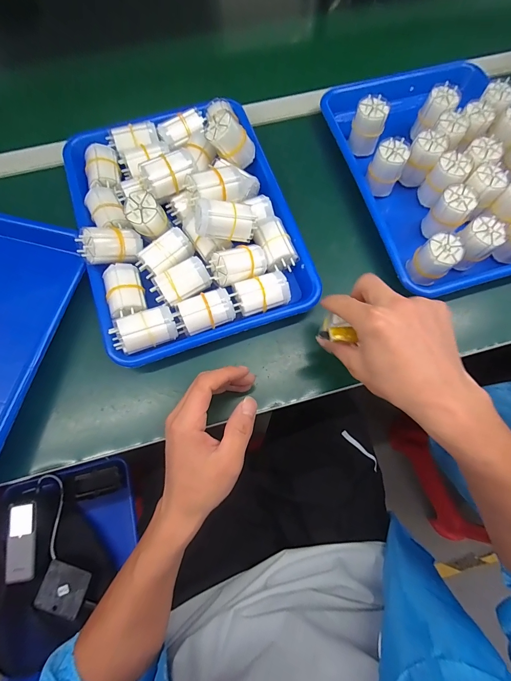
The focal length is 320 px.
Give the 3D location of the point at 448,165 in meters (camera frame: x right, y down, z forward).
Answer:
(0.223, -0.201, 0.363)

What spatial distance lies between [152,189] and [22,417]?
28.0 cm

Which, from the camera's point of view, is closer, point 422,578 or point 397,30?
point 422,578

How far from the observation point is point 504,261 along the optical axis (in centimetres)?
38.3

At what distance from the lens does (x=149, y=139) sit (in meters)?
0.412

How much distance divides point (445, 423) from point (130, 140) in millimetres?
472

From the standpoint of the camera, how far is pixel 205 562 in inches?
16.36

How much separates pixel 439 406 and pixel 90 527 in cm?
66.2

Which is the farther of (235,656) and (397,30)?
(397,30)

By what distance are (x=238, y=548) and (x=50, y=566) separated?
37.2 cm

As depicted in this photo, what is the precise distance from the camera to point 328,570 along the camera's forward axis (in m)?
0.377

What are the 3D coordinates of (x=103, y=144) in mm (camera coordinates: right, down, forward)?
(-198, -255, 409)

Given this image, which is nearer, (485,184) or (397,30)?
(485,184)

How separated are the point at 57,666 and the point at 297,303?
1.400ft

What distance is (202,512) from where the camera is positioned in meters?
0.275

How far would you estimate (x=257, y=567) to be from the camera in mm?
389

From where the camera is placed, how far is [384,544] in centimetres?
40.7

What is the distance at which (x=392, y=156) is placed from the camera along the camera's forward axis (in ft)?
1.208

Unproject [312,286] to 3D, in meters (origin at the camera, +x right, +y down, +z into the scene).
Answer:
(0.065, -0.061, 0.356)

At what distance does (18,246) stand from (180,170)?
0.337 m

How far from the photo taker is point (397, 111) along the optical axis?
1.590 ft

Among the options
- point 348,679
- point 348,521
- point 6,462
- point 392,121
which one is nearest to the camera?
point 348,679

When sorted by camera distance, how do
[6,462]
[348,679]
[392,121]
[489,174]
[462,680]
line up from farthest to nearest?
1. [392,121]
2. [489,174]
3. [6,462]
4. [348,679]
5. [462,680]
